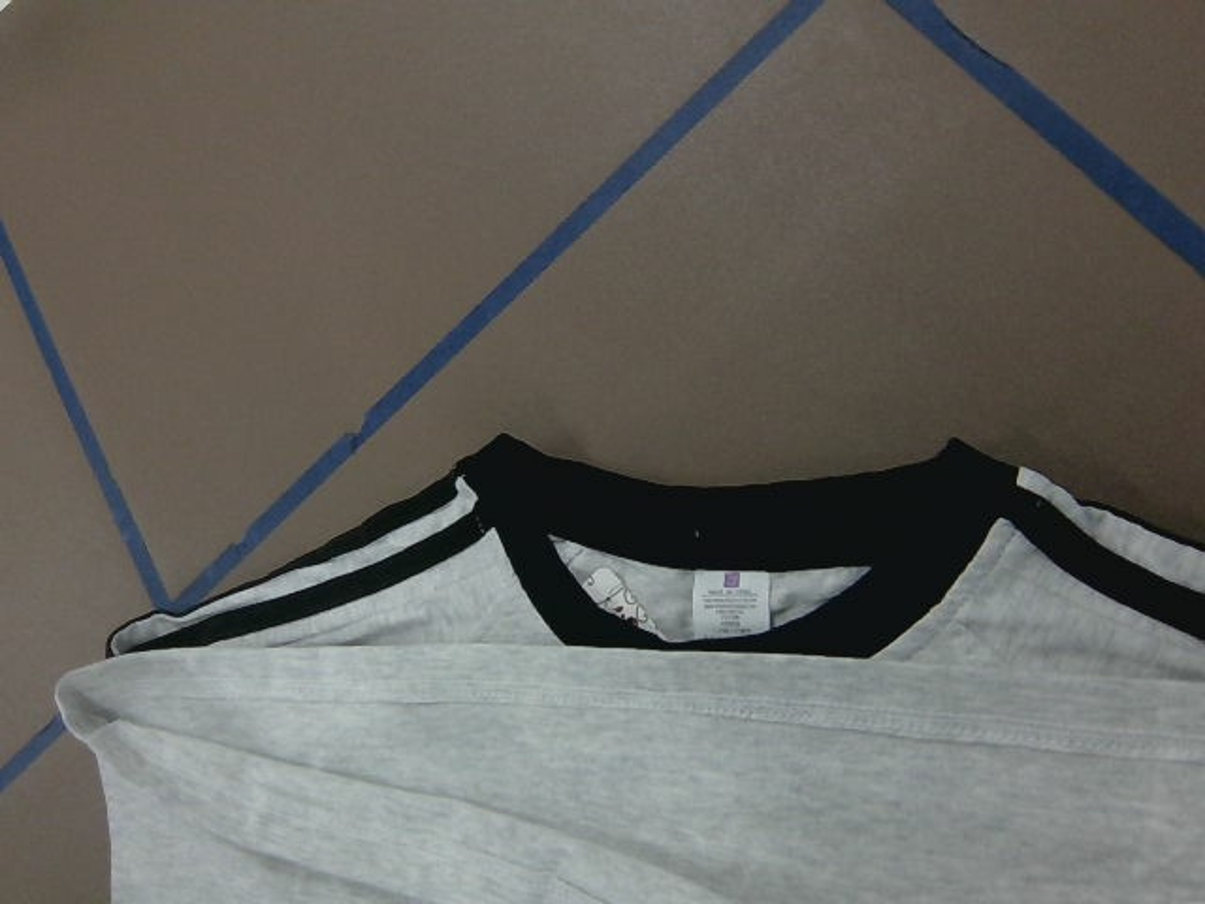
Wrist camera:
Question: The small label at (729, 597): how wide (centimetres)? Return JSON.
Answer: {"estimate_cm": 2.5}

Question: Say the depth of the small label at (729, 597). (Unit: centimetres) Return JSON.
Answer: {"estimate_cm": 28.9}

